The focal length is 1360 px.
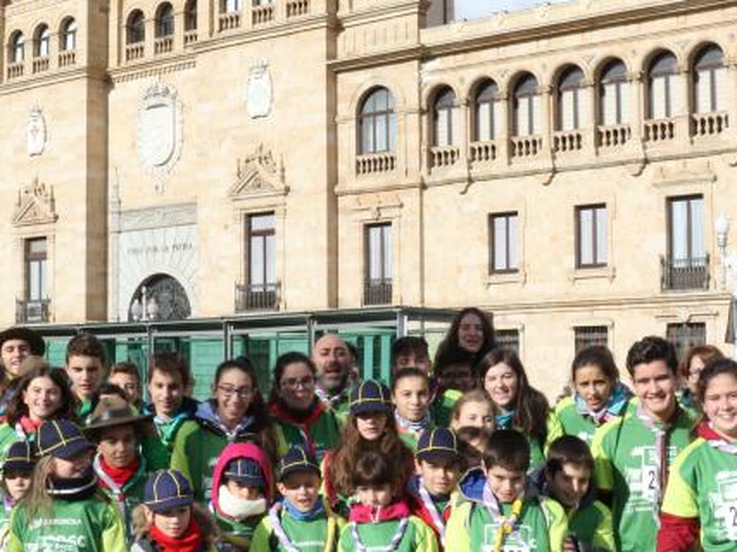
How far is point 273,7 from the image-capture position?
1407 inches

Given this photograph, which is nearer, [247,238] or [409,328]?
[409,328]

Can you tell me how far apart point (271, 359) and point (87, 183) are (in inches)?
623

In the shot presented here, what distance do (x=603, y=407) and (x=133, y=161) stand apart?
32.3 m

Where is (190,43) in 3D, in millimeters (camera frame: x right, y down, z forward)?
(-4842, -6313, 37187)

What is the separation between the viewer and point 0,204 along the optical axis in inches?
1633

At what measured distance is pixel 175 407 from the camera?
795 centimetres

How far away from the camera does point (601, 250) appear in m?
30.8

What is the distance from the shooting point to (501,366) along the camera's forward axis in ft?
26.3

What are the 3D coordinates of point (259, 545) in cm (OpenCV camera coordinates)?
(-55, 136, 683)

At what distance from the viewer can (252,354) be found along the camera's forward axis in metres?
25.6

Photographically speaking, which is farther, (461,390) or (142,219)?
(142,219)

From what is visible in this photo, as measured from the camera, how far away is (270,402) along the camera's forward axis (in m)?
8.25

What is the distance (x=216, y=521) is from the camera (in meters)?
6.95

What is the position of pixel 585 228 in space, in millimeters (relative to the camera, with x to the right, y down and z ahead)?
(4930, -1072, 31109)

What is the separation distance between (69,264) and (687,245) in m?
18.4

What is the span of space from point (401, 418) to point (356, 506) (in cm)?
122

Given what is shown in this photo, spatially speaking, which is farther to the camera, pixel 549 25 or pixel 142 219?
pixel 142 219

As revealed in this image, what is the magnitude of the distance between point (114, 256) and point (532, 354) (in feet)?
44.8

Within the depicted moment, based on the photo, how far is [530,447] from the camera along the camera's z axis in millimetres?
7198

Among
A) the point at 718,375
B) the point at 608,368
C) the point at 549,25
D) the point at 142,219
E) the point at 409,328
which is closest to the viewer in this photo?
the point at 718,375

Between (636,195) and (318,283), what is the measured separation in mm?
8342

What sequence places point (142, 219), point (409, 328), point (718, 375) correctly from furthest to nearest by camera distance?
point (142, 219) → point (409, 328) → point (718, 375)
